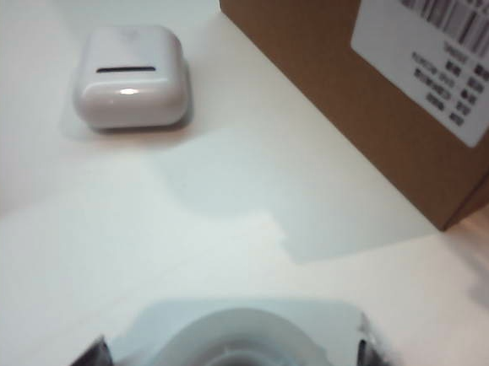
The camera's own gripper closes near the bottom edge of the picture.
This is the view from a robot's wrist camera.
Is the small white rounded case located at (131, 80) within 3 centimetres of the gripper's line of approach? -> nope
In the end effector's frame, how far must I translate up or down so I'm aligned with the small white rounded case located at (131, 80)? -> up 5.0 centimetres
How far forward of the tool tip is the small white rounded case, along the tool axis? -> 8.2 centimetres
